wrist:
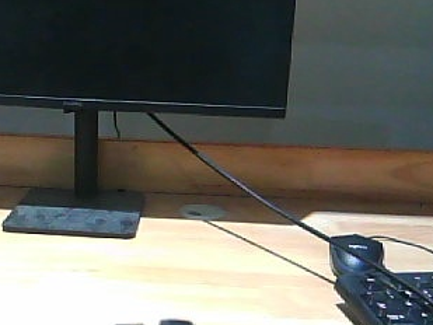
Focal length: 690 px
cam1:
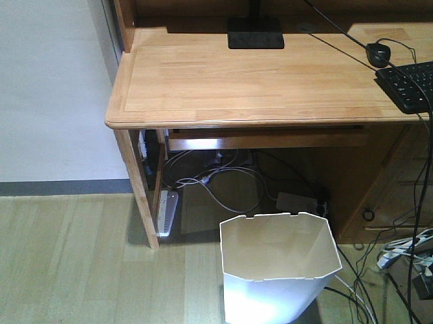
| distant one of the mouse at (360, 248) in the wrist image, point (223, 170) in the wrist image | point (223, 170) in the wrist image |
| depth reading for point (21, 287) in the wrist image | 70.6 centimeters |
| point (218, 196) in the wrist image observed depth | 105.7 centimeters |
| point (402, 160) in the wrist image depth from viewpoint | 108.9 centimeters |
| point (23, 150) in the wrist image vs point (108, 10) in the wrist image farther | point (23, 150) in the wrist image |
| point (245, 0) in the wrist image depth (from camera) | 87.1 centimeters |
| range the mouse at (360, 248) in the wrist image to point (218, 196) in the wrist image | 28.4 centimeters |
